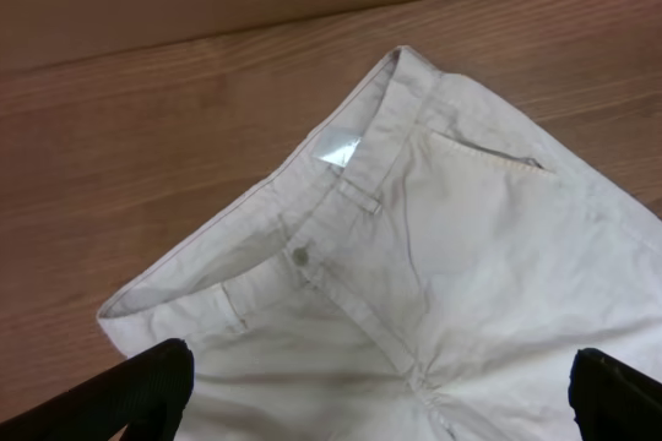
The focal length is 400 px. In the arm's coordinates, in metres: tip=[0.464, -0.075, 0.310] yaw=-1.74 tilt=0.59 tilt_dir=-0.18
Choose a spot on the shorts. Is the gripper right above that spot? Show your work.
Shorts: at (386, 298)
Spot straight below the gripper: (379, 294)
Error right in the picture: about 0.007 m
Error up in the picture: about -0.004 m
Picture right, in the arm's axes = (cos(yaw), sin(yaw)) = (cos(-1.74), sin(-1.74)) = (-0.168, -0.986)
Picture up, in the arm's axes = (-sin(yaw), cos(yaw)) = (0.986, -0.168)
Move = error right * picture right + error up * picture up = 0.007 * (-0.168, -0.986) + (-0.004) * (0.986, -0.168) = (-0.005, -0.006) m
Target = tip + move = (0.464, -0.075) + (-0.005, -0.006) = (0.459, -0.081) m
Length of the move = sqrt((-0.005)^2 + (-0.006)^2) = 0.008 m
Lined up (within 0.02 m)? 0.008 < 0.02, so yes
